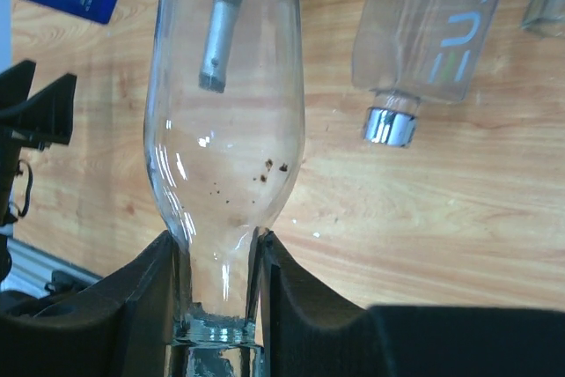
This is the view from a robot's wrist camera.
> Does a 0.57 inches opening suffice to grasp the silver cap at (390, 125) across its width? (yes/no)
no
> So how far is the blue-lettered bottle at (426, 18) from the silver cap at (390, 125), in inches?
2.8
